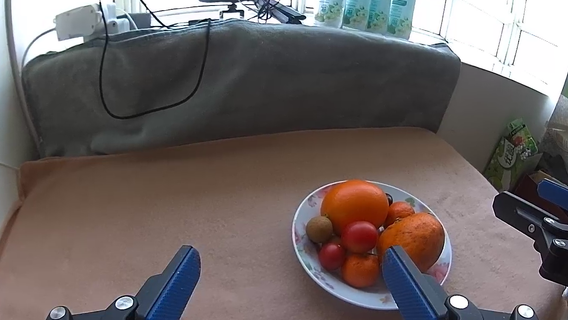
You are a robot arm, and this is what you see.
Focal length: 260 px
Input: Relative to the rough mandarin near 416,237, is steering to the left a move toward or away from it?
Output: Away from
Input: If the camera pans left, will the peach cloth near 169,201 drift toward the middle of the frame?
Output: Yes
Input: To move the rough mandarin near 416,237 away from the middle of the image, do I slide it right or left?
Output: Right
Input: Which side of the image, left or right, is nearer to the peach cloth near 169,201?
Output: Left
